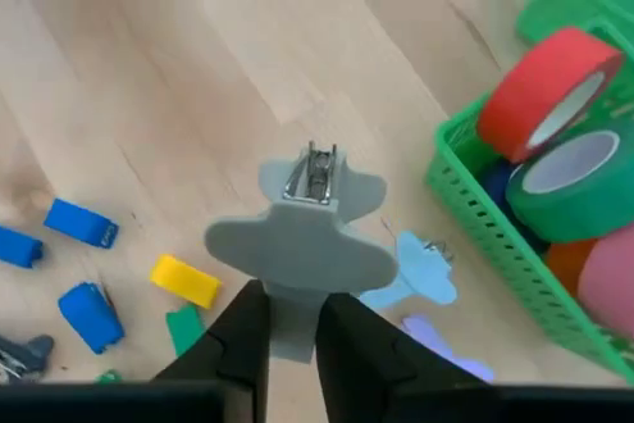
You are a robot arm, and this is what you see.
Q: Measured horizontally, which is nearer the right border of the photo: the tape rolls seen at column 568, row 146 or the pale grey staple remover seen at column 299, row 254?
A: the tape rolls
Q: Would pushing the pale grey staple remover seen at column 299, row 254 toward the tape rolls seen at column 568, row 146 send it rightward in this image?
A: yes
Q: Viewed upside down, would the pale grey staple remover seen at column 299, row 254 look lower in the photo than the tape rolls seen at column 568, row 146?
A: no
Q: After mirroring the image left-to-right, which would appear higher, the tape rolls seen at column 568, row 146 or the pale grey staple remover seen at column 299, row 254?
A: the tape rolls
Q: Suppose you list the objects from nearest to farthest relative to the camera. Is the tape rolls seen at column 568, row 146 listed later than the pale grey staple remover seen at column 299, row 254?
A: yes
